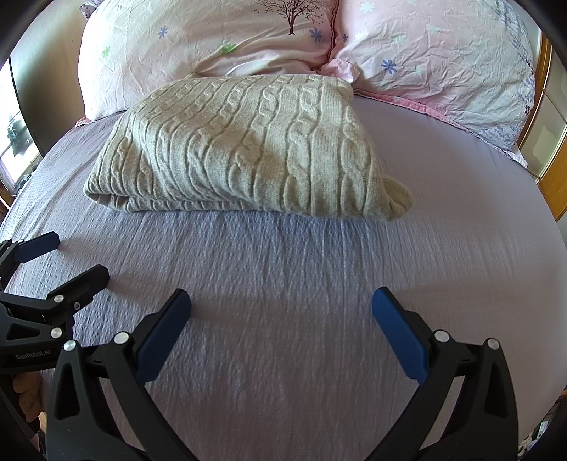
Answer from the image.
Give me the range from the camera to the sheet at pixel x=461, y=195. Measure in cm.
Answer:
about 17.1 centimetres
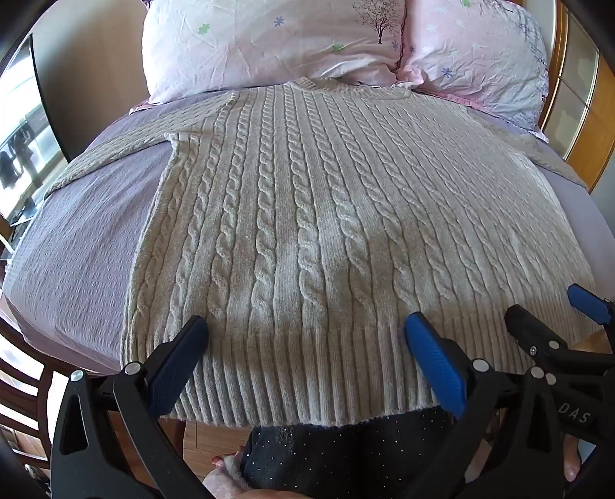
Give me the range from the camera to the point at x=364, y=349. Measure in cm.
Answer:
about 9.8 centimetres
